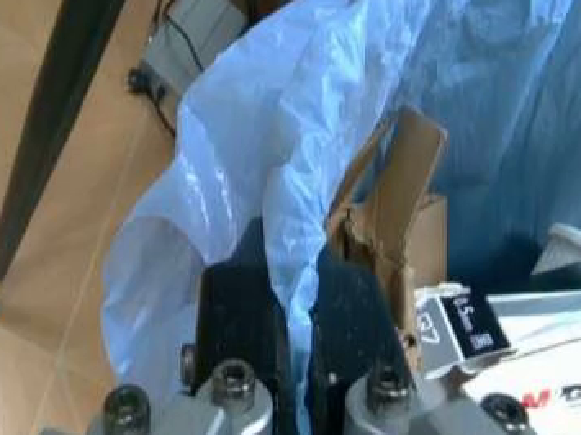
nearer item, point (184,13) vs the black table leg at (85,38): the black table leg at (85,38)
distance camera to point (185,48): 108.3 cm
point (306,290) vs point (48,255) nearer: point (306,290)
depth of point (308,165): 12.5 cm
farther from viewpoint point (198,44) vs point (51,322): point (198,44)
